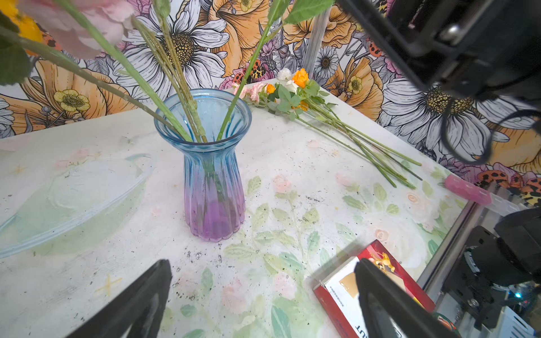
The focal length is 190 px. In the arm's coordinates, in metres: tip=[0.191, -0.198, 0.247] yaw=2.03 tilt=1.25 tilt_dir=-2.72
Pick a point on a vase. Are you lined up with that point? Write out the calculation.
Vase: pixel (215, 207)
Where the gripper would land if lowered vertically: (242, 332)
Gap right in the image ≈ -0.052 m
Gap up in the image ≈ 0.119 m
Image right, in the arm's axes = (cos(yaw), sin(yaw)) = (cos(2.03), sin(2.03)) = (-0.443, 0.896)
Image up, in the arm's axes = (-sin(yaw), cos(yaw)) = (-0.896, -0.443)
Move = gap right × image right + gap up × image up = -0.052 × (-0.443, 0.896) + 0.119 × (-0.896, -0.443) = (-0.084, -0.099) m
Target = tip + move = (0.191, -0.198) + (-0.084, -0.099) = (0.107, -0.297) m
Length of the move = √((-0.084)² + (-0.099)²) = 0.130 m
Lined up (within 0.02 m)? 0.130 ≥ 0.02, so no
